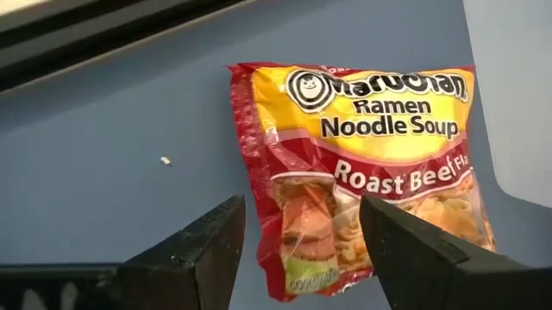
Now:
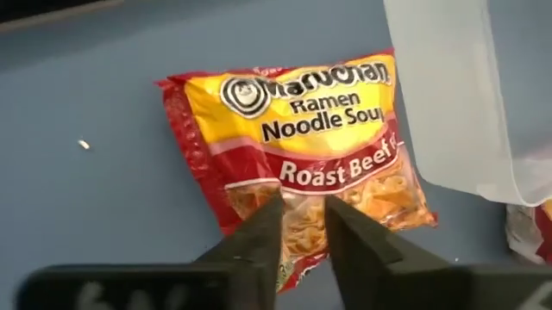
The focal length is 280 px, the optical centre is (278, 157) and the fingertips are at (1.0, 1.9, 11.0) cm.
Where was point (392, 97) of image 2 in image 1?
[466, 115]
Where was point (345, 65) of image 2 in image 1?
[418, 74]
